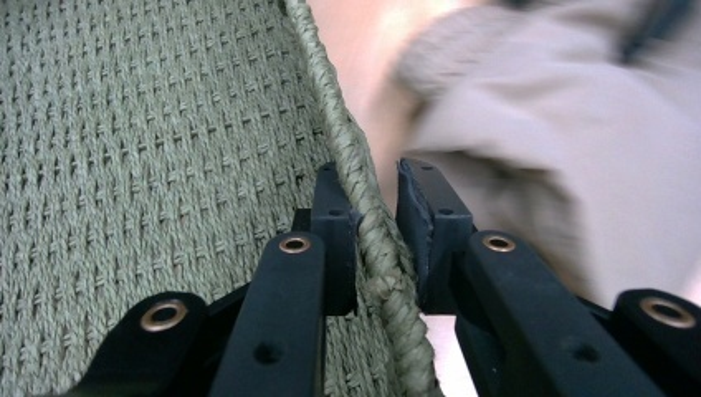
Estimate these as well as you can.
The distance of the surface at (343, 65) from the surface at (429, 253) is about nineteen centimetres.
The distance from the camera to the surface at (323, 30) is twenty-six centimetres.
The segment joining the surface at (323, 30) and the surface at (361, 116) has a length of eight centimetres.
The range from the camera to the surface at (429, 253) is eight centimetres.
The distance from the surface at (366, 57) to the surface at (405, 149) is eight centimetres.
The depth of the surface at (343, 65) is twenty-four centimetres.
